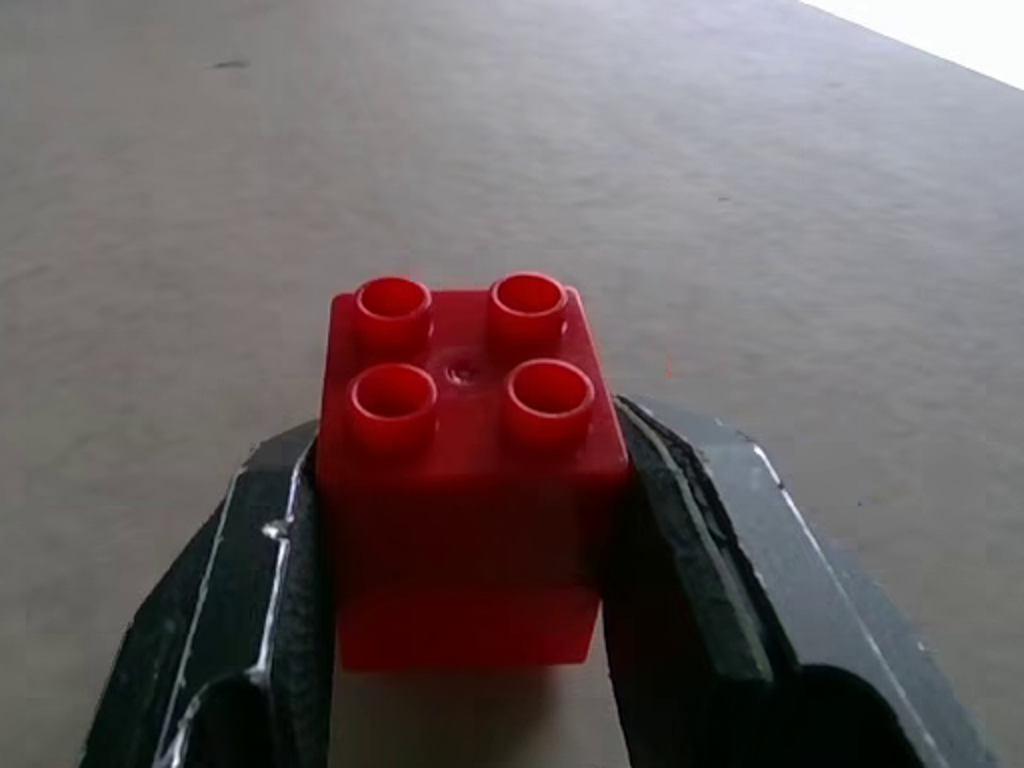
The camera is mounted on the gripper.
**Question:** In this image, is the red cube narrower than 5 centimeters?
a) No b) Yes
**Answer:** b

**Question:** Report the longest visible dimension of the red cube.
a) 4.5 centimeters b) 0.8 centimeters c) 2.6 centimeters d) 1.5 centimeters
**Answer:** a

